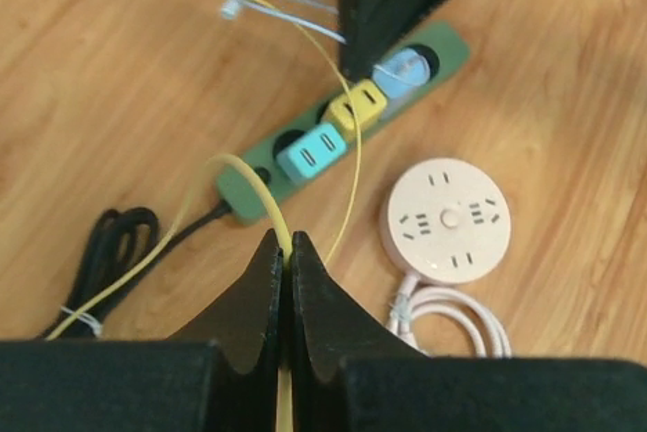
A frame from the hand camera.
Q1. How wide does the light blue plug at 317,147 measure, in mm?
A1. ~28 mm

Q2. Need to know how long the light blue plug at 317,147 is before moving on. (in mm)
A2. ~48 mm

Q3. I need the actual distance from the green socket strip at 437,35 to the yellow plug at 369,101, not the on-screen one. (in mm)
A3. ~121 mm

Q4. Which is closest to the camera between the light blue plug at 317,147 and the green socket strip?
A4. The light blue plug

